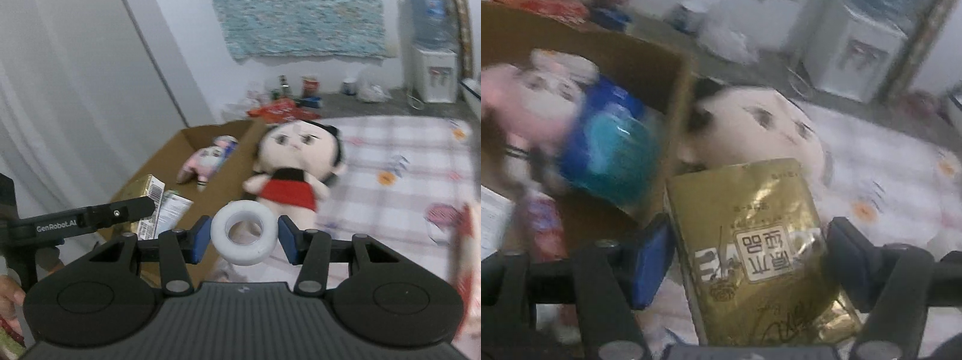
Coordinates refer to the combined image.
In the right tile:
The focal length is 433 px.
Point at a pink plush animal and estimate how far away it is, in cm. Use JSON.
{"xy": [506, 99], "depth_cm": 35.8}
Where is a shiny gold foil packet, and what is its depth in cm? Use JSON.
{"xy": [755, 250], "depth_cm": 13.1}
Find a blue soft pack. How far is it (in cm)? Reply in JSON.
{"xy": [609, 147], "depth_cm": 35.4}
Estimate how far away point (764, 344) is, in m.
0.12
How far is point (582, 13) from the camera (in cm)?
129.6
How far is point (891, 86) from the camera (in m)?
1.76
